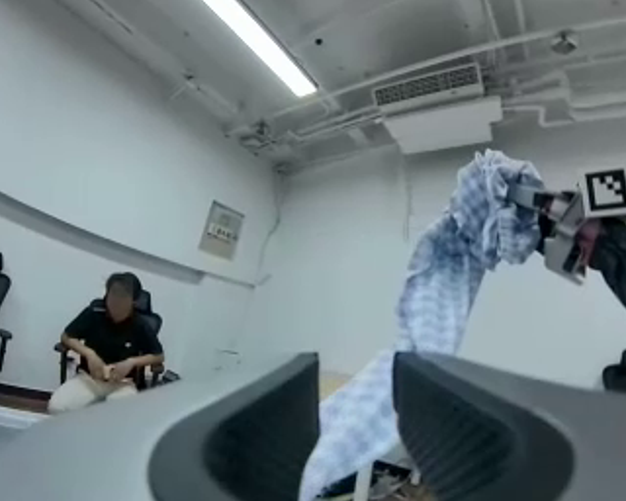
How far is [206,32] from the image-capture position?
2145 mm

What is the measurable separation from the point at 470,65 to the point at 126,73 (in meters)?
2.950

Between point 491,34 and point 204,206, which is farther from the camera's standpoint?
point 204,206

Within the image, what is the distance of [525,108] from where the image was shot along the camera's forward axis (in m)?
1.674

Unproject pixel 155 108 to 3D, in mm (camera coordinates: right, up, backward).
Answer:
(-1556, 1312, -2515)

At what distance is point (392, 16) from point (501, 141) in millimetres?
1484

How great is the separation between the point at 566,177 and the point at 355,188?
203.7 cm

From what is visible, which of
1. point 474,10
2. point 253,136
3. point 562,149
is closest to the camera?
point 474,10

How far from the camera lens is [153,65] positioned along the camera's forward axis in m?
2.371

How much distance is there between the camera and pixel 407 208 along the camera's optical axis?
8.738ft

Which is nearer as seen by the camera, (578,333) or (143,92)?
(578,333)

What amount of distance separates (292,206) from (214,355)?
1.907m

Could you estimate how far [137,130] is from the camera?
2.420m

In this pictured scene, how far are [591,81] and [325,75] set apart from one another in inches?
95.78

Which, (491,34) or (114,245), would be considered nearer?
(491,34)

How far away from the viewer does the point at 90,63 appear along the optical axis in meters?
1.988

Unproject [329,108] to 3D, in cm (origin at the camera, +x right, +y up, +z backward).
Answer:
(14.0, 136.0, -262.8)

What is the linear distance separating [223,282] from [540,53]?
12.386 ft

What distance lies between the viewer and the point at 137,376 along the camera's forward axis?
1.747 meters

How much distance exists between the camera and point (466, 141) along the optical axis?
223.3 centimetres

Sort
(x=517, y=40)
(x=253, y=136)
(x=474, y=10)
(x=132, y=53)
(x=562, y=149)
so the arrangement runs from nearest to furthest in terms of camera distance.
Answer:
1. (x=517, y=40)
2. (x=474, y=10)
3. (x=562, y=149)
4. (x=132, y=53)
5. (x=253, y=136)

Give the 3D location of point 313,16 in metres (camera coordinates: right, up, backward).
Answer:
(-0.039, 1.867, -1.941)

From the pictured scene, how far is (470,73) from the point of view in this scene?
1.649 m
